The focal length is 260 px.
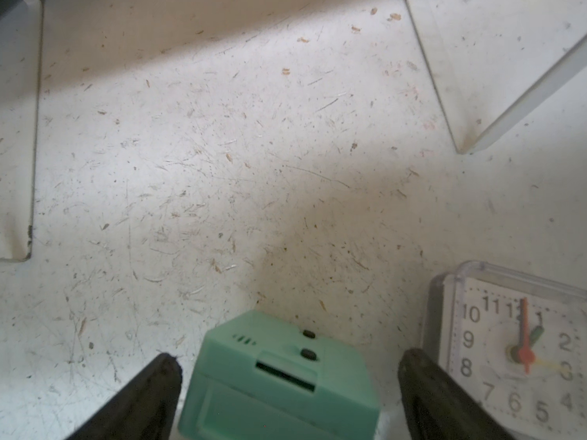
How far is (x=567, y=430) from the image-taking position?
4.85 inches

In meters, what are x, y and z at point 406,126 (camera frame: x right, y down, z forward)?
(0.069, -0.054, 0.164)

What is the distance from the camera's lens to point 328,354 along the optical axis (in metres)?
0.114

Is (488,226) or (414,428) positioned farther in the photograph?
(488,226)

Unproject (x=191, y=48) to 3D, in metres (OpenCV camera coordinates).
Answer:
(-0.077, -0.121, 0.196)

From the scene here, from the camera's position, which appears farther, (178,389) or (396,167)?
(396,167)

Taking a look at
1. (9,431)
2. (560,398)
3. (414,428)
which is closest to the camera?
(414,428)

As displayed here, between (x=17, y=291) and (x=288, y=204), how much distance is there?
0.186 metres

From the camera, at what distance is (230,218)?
16.3 cm

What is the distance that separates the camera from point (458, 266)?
0.143 metres

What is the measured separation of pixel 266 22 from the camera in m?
0.193

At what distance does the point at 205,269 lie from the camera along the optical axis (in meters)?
0.157

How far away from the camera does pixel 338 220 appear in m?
0.156

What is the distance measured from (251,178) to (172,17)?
148 mm

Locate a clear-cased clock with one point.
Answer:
(521,354)

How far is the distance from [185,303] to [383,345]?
0.370 feet

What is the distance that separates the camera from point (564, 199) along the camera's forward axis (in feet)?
0.477

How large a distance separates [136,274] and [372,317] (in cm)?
14.2
